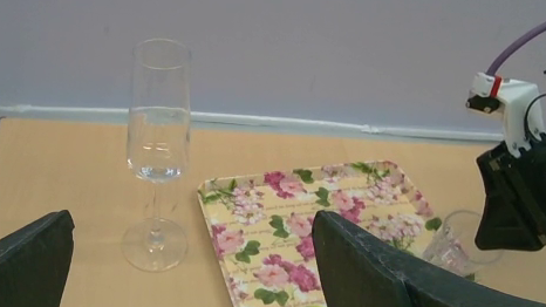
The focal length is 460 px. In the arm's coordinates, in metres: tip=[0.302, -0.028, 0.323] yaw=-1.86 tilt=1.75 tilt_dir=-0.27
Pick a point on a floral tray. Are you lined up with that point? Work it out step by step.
Floral tray: at (258, 216)
Where the gripper would land if it went straight down: below the image
Gap right in the image ≈ 0.093 m
Gap up in the image ≈ 0.290 m
Image right, in the arm's axes = (cos(yaw), sin(yaw)) = (cos(-1.86), sin(-1.86)) = (-0.285, -0.958)
Image up, in the arm's axes = (-sin(yaw), cos(yaw)) = (0.958, -0.285)
Move = gap right × image right + gap up × image up = 0.093 × (-0.285, -0.958) + 0.290 × (0.958, -0.285) = (0.251, -0.172) m
Goal = tip + move = (0.302, -0.028) + (0.251, -0.172) = (0.553, -0.200) m
Length of the move = √(0.251² + (-0.172)²) = 0.304 m
Lined up (within 0.02 m)? 0.304 ≥ 0.02, so no
